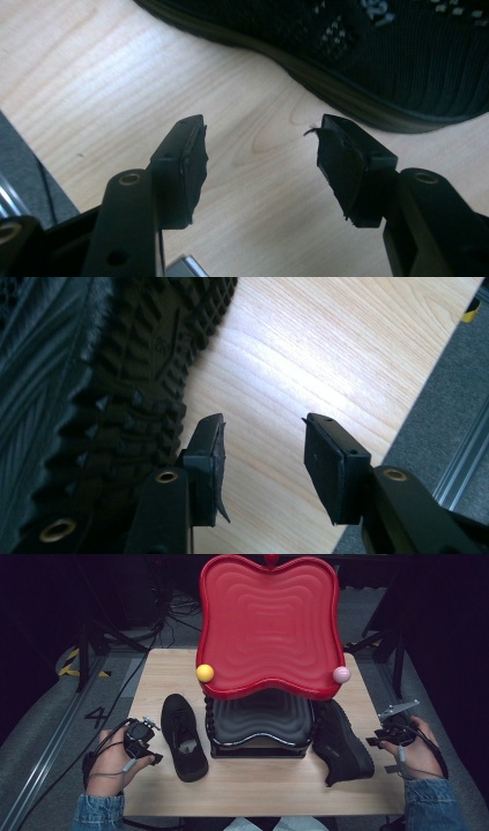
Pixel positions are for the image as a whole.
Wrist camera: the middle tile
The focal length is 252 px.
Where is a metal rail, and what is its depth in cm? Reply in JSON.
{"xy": [467, 463], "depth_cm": 83.9}
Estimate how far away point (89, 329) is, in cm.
7.6
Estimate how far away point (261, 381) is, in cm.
16.8
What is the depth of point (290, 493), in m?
0.161
